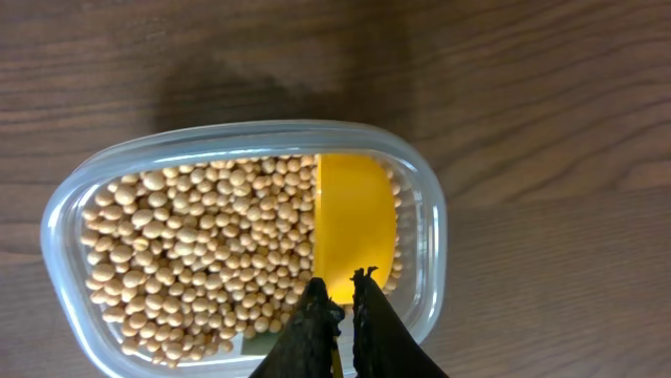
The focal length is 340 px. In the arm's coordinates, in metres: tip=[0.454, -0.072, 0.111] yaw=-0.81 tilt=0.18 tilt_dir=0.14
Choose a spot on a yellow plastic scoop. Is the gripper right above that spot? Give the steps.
Yellow plastic scoop: at (354, 214)
Where the gripper would land: (318, 225)
Offset right in the picture ≈ 0.016 m
Offset up in the picture ≈ 0.005 m
Picture right, in the arm's axes = (cos(yaw), sin(yaw)) = (cos(-0.81), sin(-0.81)) = (0.689, -0.724)
Picture up, in the arm's axes = (-sin(yaw), cos(yaw)) = (0.724, 0.689)
Move = offset right * picture right + offset up * picture up = 0.016 * (0.689, -0.724) + 0.005 * (0.724, 0.689) = (0.015, -0.008) m
New position = tip + move = (0.454, -0.072) + (0.015, -0.008) = (0.469, -0.080) m
Distance to move = sqrt(0.015^2 + (-0.008)^2) = 0.017 m
Lined up (within 0.02 m)? 0.017 < 0.02, so yes
